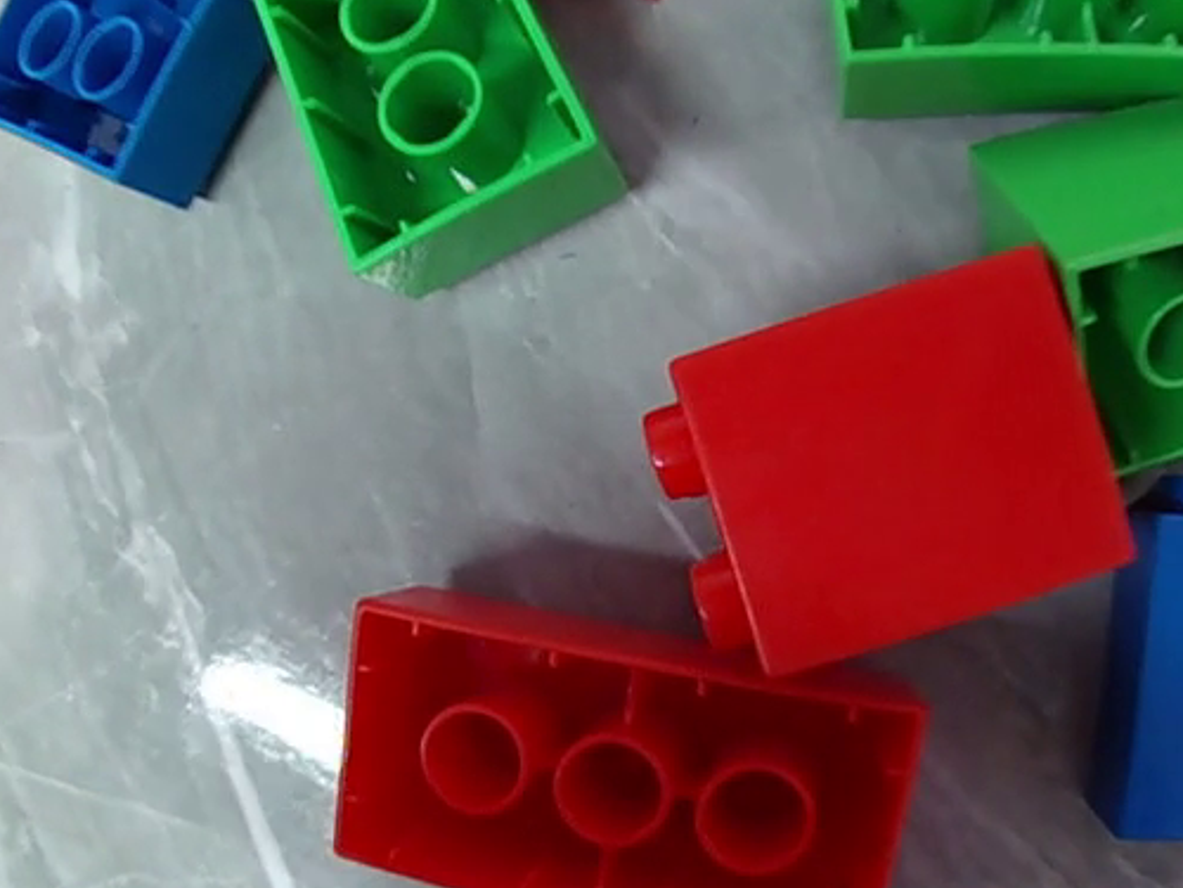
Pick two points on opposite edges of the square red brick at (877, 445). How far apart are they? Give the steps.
Physical size: about 3.2 cm
Opposite edges: (833, 308), (936, 630)
Size in the image = sqrt((936 - 833)^2 + (630 - 308)^2) = 338 px
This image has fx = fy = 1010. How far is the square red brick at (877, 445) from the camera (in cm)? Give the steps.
Depth = focal length * physical size / size in the image = 1010 * 3.2 / 338 = 9.6 cm
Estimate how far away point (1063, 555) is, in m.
0.09
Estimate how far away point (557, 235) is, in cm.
12.7
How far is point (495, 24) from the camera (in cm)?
11.6
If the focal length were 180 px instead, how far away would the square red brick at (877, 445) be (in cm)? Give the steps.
Depth = focal length * physical size / size in the image = 180 * 3.2 / 338 = 1.7 cm
